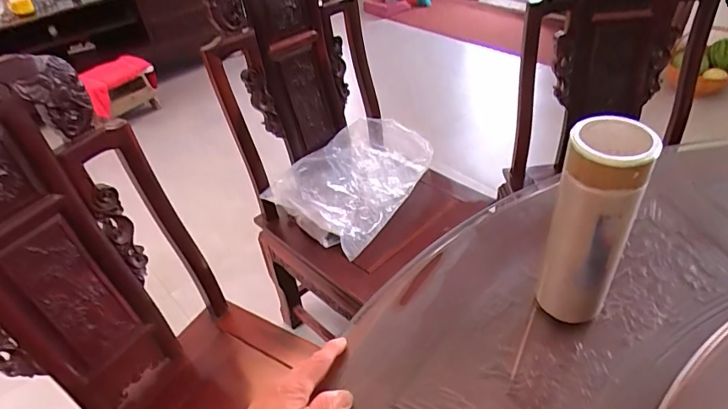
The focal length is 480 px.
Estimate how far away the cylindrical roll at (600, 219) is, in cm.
47.2
